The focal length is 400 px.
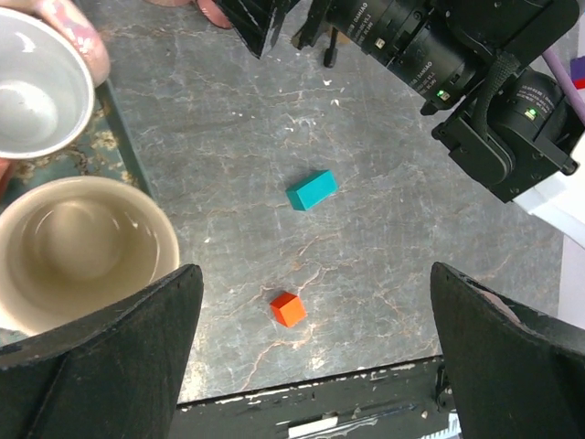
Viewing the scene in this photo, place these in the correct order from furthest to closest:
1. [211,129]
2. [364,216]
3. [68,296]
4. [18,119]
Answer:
[364,216] > [211,129] > [18,119] > [68,296]

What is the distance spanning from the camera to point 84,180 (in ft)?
0.712

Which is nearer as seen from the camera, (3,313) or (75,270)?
(3,313)

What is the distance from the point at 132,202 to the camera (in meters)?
0.247

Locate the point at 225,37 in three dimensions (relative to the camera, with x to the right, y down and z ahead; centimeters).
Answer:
(-6.6, -18.0, 39.7)

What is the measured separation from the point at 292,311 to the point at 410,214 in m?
0.227

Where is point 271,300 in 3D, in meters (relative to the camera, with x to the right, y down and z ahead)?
(-0.023, 0.089, 0.436)

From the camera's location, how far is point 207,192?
15.59 inches

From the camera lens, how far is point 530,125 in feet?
0.784

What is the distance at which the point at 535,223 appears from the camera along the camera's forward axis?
2.295 ft

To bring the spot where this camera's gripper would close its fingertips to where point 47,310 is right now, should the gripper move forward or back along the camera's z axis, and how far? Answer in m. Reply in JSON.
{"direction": "forward", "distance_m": 0.085}

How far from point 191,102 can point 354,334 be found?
33.0cm

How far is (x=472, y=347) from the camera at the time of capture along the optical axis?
10.4 cm

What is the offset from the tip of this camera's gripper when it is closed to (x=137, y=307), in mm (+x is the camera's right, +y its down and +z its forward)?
(-47, 3, -47)

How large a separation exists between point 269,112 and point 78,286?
0.244 metres

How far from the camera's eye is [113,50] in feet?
1.149

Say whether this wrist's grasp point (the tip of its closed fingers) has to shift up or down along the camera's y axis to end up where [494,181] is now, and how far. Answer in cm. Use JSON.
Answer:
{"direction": "up", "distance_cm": 4.5}

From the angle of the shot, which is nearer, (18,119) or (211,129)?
(18,119)

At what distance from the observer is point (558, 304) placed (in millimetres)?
769

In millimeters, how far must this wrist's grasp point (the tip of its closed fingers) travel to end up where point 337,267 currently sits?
336

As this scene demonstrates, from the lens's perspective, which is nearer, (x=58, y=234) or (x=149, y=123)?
(x=58, y=234)

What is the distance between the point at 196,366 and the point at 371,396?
247 mm

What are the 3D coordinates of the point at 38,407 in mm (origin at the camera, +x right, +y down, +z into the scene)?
(-40, 30, 65)

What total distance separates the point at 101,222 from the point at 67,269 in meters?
0.045

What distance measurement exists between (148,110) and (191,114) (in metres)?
0.039

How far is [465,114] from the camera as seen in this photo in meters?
0.248

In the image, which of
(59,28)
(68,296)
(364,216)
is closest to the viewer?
(59,28)
